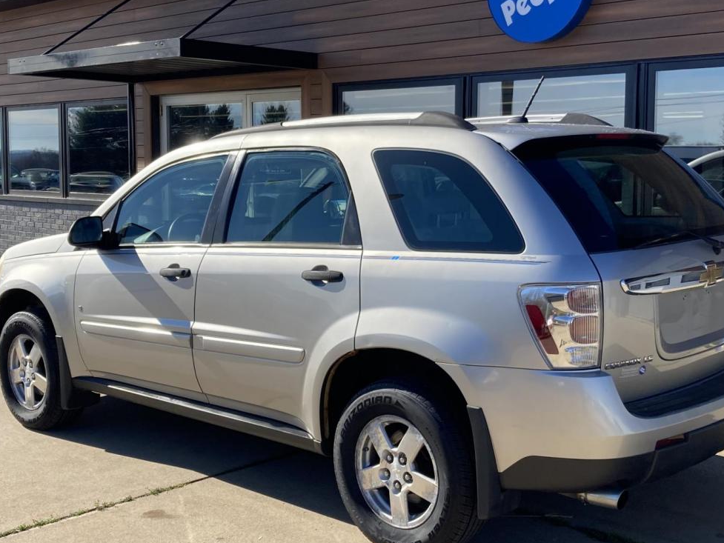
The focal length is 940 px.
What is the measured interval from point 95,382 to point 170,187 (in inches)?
48.2

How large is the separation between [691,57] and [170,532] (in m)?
5.10

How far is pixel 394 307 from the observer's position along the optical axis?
3825 mm

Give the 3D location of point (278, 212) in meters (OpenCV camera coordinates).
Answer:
(-0.40, -0.28, 4.52)

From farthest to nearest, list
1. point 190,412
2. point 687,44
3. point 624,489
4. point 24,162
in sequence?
1. point 24,162
2. point 687,44
3. point 190,412
4. point 624,489

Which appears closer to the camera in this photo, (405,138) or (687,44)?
(405,138)

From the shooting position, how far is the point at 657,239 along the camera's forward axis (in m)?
3.66

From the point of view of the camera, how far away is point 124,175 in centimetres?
1239

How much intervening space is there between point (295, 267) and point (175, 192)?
1140mm

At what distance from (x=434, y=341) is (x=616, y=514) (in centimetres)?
154

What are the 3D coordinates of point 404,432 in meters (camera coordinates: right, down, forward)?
(0.18, 0.67, 3.92)

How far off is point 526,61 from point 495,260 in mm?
4773

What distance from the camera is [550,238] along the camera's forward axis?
346 cm

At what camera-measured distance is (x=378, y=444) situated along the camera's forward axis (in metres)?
3.97

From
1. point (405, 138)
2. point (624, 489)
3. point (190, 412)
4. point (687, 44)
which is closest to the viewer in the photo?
point (624, 489)

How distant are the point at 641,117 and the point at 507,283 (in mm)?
4299

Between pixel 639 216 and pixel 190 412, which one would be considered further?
pixel 190 412

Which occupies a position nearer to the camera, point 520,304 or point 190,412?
point 520,304

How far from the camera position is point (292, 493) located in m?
4.77

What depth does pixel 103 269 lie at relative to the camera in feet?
17.3

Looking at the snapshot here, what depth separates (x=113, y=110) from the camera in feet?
40.5

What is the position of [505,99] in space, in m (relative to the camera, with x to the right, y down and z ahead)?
(1.26, -1.50, 8.16)

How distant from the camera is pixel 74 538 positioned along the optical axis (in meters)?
4.21
